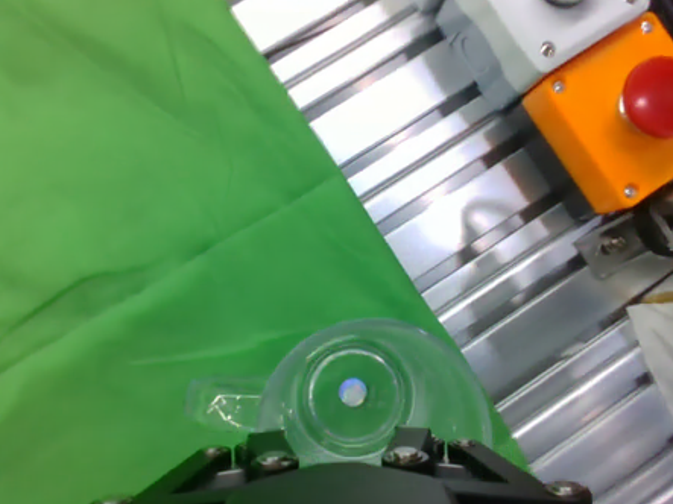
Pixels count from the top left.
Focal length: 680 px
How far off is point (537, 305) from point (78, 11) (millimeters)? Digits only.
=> 308
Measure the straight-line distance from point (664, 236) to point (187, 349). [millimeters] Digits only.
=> 269
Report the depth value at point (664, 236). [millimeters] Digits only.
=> 373
